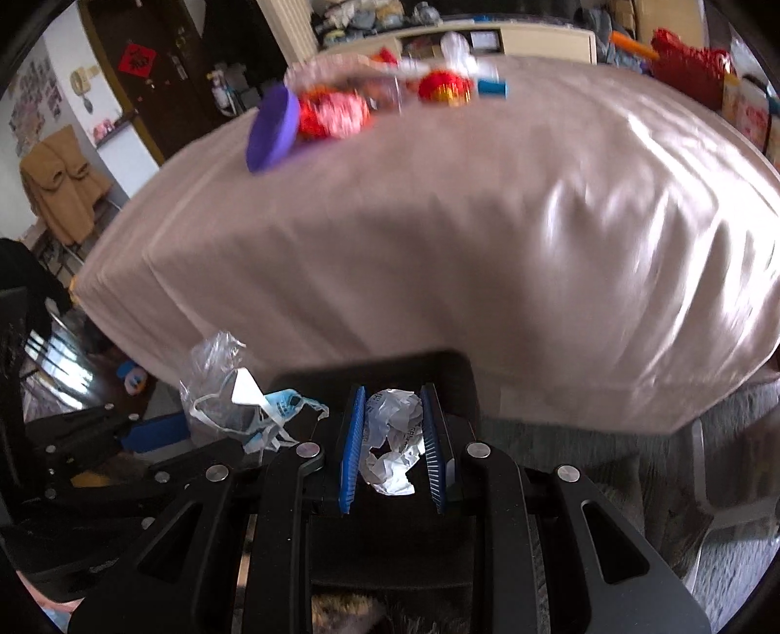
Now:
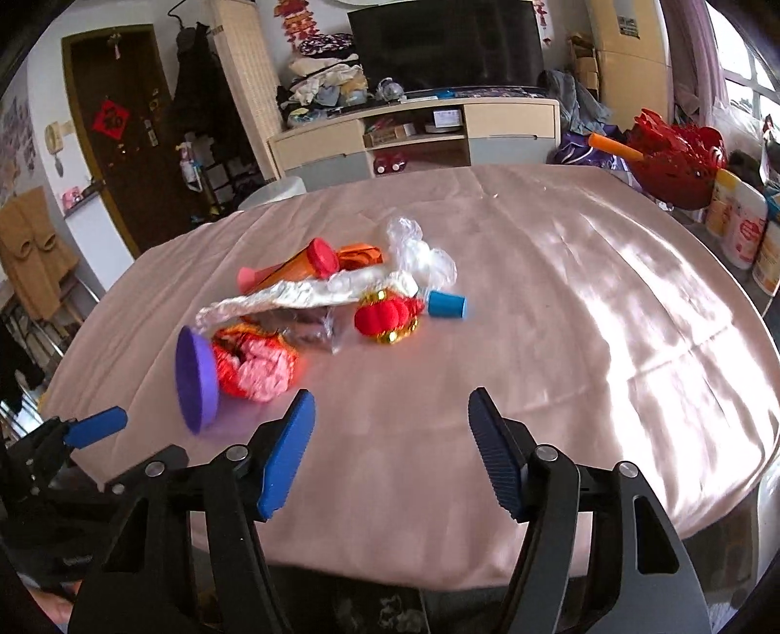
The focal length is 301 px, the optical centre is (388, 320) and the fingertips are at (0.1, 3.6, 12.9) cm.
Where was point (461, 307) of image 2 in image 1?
[504, 89]
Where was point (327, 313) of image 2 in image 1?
[396, 80]
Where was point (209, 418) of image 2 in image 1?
[283, 151]
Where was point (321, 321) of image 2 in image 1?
[390, 84]
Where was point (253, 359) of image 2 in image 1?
[332, 105]
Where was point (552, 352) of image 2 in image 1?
[580, 112]
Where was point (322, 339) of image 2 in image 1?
[392, 97]
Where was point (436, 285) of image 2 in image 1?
[482, 78]
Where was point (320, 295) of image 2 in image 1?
[390, 69]
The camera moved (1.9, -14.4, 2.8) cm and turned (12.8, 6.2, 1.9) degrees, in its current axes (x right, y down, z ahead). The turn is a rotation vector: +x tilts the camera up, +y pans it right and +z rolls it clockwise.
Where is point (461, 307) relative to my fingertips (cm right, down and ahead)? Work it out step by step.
Match in image 1: (504, 89)
Lens distortion: too large to triangulate
Depth by eye ≈ 20.1 cm
Right of the camera = (x - centre x) · depth / focal length = (461 - 388) · 20.1 / 301 = 4.9 cm
Down from the camera = (y - centre y) · depth / focal length = (307 - 320) · 20.1 / 301 = -0.9 cm
Offset = (right, down, depth) - fingertips = (4.9, -0.9, 20.1) - (0.1, 3.6, 12.9) = (4.8, -4.5, 7.2) cm
Between the fingers? no
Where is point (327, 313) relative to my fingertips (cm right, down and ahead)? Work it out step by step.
Match in image 1: (396, 80)
Lens distortion: too large to triangulate
Depth by eye ≈ 19.5 cm
Right of the camera ≈ -4.1 cm
Down from the camera ≈ -0.5 cm
Offset = (right, down, depth) - fingertips = (-4.1, -0.5, 19.5) - (0.1, 3.6, 12.9) = (-4.2, -4.1, 6.6) cm
Between the fingers? no
